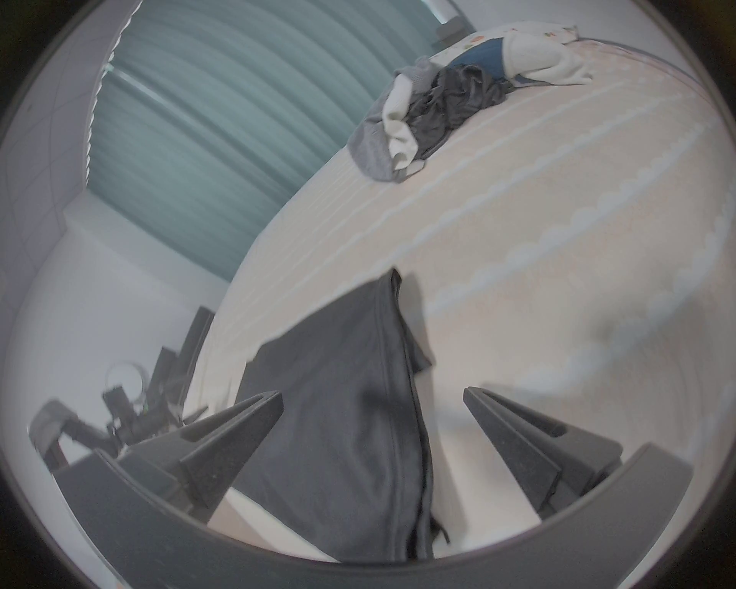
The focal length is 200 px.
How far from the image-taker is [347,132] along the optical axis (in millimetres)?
1140

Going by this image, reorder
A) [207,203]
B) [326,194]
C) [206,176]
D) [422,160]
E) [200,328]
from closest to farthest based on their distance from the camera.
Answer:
[422,160] < [326,194] < [206,176] < [207,203] < [200,328]

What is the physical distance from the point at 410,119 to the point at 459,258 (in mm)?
241

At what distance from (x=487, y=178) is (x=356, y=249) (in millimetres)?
172

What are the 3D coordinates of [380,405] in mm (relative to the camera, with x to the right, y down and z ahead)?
(9, 76, 127)

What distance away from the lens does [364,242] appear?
25.1 centimetres

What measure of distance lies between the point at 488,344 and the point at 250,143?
5.909 ft

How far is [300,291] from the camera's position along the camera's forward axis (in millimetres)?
310

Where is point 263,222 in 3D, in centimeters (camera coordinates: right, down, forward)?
(-98.8, -68.7, 169.1)

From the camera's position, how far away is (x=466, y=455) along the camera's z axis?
8.1cm

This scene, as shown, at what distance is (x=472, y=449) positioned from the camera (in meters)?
0.081

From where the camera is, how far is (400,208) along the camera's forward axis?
0.764ft

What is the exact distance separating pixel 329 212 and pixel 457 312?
37.6 centimetres

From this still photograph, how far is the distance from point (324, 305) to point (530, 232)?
219mm

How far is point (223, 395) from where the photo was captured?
364 mm

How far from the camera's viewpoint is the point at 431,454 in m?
0.093

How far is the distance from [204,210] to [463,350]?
2297 millimetres

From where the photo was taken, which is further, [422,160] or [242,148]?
[242,148]

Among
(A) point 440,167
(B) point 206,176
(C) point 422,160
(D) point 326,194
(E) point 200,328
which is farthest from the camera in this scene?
(E) point 200,328

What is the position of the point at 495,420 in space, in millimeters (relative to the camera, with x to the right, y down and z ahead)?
(50, 49, 62)

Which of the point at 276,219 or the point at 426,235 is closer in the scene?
the point at 426,235

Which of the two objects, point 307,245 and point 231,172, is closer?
point 307,245

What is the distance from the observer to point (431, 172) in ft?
0.754
